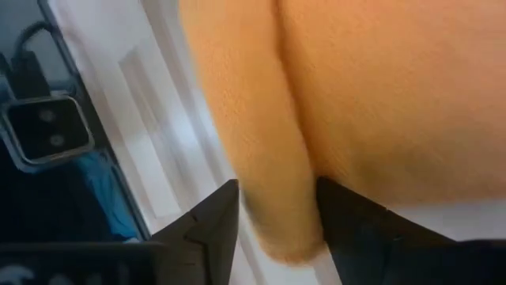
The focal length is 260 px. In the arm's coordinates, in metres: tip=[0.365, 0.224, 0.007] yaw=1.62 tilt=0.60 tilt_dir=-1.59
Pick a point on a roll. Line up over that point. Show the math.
Roll: at (273, 182)
Going straight down, the gripper lands at: (279, 187)
Error right in the image ≈ 0.002 m
Error up in the image ≈ 0.006 m
Image right, in the arm's axes = (cos(yaw), sin(yaw)) = (cos(1.62), sin(1.62)) = (-0.049, 0.999)
Image up, in the arm's axes = (-sin(yaw), cos(yaw)) = (-0.999, -0.049)
Move = error right × image right + error up × image up = 0.002 × (-0.049, 0.999) + 0.006 × (-0.999, -0.049) = (-0.006, 0.002) m
Goal = tip + move = (0.365, 0.224) + (-0.006, 0.002) = (0.359, 0.226) m
Distance to move = √((-0.006)² + 0.002²) = 0.006 m
Lined up already (within 0.02 m)? 0.006 < 0.02, so yes
